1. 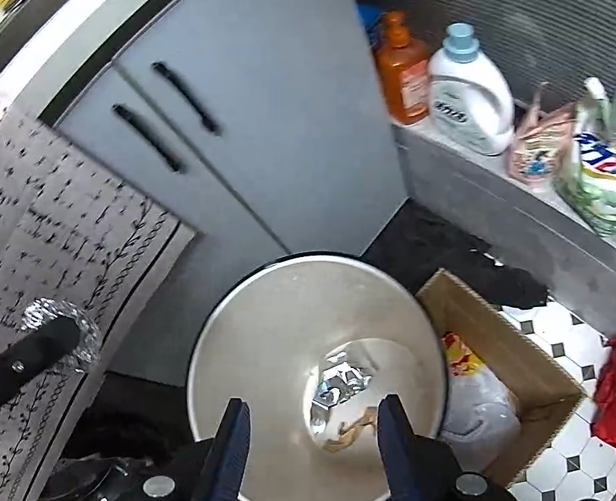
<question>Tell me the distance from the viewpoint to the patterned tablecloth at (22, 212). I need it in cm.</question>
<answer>Approximately 34.5 cm.</answer>
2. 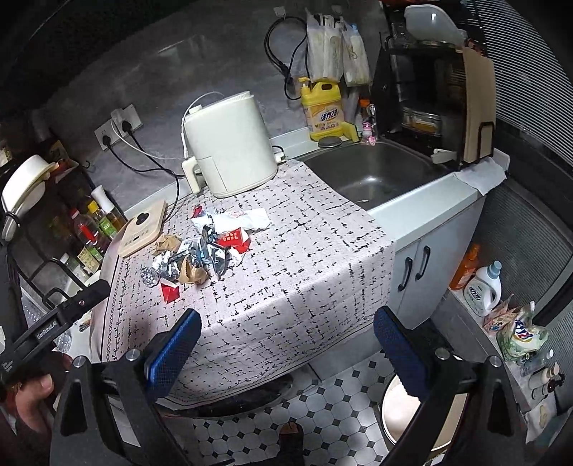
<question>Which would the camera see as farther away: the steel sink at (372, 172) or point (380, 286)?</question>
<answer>The steel sink at (372, 172).</answer>
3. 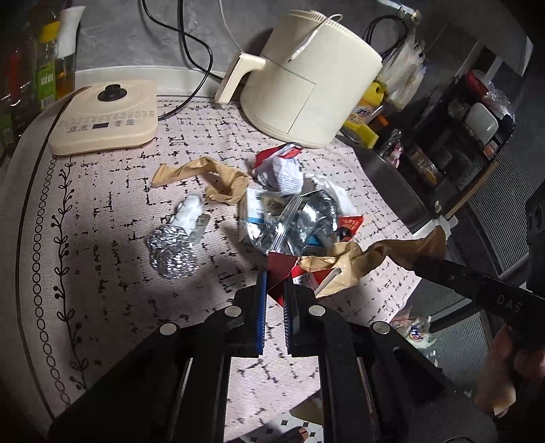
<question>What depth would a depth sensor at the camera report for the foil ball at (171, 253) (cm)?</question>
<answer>Approximately 14.2 cm.</answer>
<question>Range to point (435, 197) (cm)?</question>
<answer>Approximately 59.5 cm.</answer>
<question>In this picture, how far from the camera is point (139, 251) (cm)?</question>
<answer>Approximately 16.3 cm.</answer>
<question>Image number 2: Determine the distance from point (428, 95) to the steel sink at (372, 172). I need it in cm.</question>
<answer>Approximately 41.8 cm.</answer>
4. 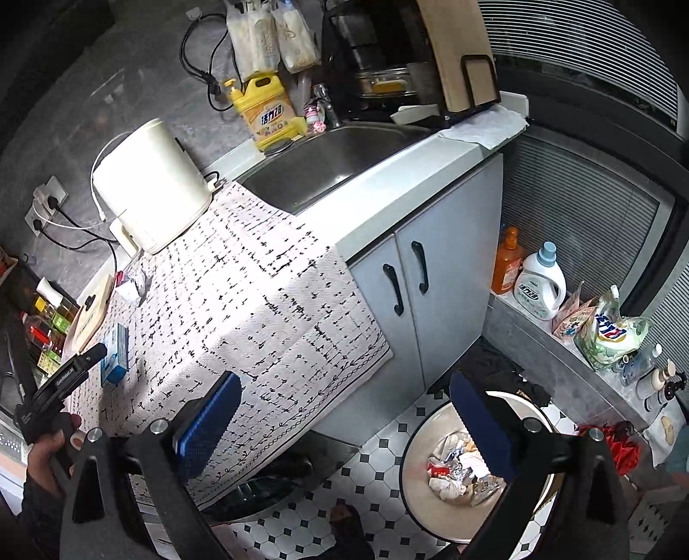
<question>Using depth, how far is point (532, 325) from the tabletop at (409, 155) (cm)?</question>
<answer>Approximately 66.8 cm.</answer>
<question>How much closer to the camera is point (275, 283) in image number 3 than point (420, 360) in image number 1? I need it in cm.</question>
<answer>23.2 cm.</answer>
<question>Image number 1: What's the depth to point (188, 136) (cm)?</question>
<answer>Approximately 48.3 cm.</answer>
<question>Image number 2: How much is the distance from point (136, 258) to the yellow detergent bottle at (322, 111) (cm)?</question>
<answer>Approximately 75.1 cm.</answer>
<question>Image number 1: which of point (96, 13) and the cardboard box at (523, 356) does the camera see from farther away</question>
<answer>The cardboard box at (523, 356).</answer>
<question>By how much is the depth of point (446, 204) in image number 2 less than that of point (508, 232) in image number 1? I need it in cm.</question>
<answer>48.9 cm.</answer>
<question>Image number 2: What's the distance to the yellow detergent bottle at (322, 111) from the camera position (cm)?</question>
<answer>Approximately 64.8 cm.</answer>
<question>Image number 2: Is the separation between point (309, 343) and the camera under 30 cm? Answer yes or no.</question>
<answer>No.</answer>
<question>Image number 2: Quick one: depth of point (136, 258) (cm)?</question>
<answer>Approximately 52.2 cm.</answer>
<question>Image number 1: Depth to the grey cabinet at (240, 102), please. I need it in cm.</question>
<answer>Approximately 51.4 cm.</answer>
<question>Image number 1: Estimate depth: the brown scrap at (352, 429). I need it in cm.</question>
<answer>Approximately 50.6 cm.</answer>
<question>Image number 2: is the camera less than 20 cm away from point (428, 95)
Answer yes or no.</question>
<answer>No.</answer>
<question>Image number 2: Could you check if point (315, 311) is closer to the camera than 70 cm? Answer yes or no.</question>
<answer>Yes.</answer>
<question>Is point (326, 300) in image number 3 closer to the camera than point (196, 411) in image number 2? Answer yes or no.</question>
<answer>Yes.</answer>
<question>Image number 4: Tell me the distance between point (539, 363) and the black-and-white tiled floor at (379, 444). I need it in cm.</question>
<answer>Approximately 69.9 cm.</answer>
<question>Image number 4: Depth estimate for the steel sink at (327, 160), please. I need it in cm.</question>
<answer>Approximately 63.2 cm.</answer>
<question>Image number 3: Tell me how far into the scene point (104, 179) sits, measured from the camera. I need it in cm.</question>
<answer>Approximately 18.2 cm.</answer>
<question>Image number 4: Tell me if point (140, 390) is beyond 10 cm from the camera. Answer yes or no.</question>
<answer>Yes.</answer>
